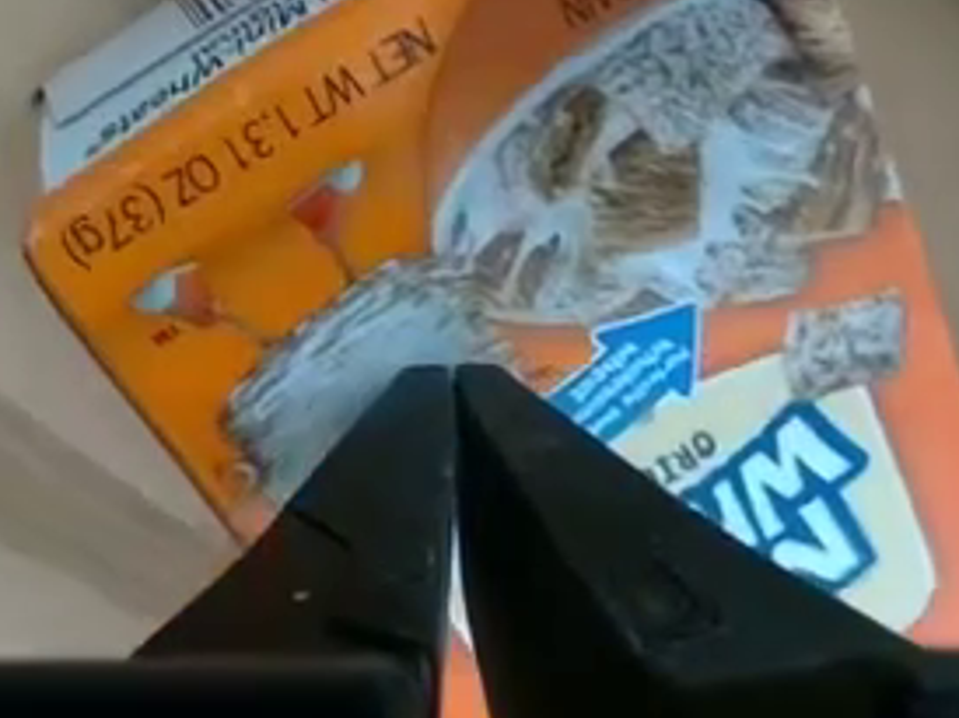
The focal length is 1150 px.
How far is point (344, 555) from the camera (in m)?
0.069
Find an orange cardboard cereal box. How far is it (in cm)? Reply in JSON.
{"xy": [481, 134], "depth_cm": 9.6}
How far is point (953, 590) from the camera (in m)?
0.118
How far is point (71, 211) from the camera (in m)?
0.091
